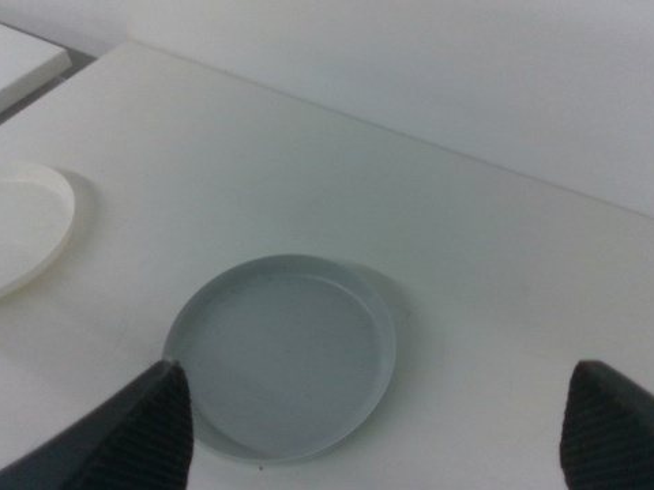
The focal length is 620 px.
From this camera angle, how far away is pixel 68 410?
498mm

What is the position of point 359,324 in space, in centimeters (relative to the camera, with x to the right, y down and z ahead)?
(2.8, 6.8, 52.9)

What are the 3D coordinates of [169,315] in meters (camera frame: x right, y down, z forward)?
(-0.138, 0.062, 0.547)

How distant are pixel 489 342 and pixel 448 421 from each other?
0.083 metres

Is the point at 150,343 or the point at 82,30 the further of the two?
the point at 82,30

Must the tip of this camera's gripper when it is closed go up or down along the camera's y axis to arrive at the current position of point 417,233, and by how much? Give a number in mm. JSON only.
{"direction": "up", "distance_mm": 43}

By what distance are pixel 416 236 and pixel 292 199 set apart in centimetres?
13.5

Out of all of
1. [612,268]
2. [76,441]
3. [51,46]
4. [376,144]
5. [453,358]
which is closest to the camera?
[76,441]

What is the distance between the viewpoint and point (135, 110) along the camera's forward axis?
2.446 ft

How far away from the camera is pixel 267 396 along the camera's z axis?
49.0 cm

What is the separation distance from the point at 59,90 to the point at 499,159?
1.779 ft

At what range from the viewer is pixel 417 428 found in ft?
1.559

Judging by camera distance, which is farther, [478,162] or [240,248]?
[478,162]

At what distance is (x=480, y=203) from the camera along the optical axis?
618 mm

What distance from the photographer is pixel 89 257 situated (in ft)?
1.960

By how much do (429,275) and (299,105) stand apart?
0.287 m

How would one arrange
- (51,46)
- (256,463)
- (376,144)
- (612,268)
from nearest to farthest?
(256,463) < (612,268) < (376,144) < (51,46)

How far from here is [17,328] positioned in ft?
1.807

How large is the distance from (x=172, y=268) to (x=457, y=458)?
0.304m

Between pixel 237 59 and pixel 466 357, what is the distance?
1.549 feet

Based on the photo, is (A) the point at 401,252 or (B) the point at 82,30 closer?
(A) the point at 401,252

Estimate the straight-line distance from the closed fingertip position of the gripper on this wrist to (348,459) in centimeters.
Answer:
36.8

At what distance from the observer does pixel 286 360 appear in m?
0.510

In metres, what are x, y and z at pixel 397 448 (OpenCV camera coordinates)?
(0.053, 0.154, 0.466)

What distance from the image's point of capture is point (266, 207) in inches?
24.78

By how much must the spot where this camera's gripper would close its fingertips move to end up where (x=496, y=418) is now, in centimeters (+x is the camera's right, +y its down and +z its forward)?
(12.1, 10.3, 35.8)

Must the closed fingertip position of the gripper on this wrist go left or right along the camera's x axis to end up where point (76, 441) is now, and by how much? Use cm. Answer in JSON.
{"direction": "left", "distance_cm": 4.4}
